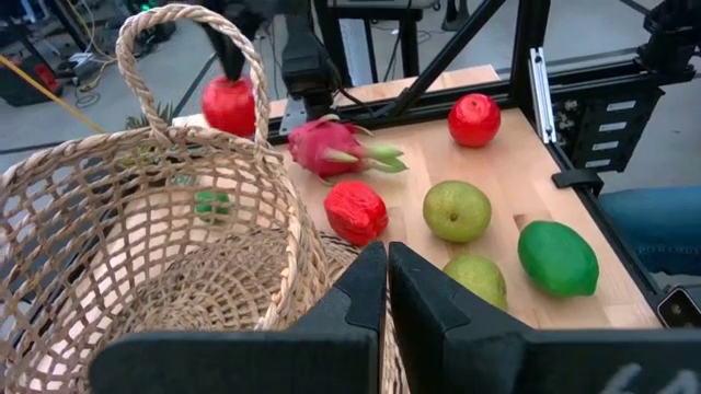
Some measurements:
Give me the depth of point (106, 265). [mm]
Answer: Around 423 millimetres.
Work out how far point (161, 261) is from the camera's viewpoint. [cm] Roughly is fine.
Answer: The camera is 46 centimetres from point (161, 261).
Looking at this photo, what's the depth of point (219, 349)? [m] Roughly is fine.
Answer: 0.04 metres or so.
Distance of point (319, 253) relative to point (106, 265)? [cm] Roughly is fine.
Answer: 29 centimetres
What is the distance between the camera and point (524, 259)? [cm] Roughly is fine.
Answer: Point (524, 259) sits about 38 centimetres away.
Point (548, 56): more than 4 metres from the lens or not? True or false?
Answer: false
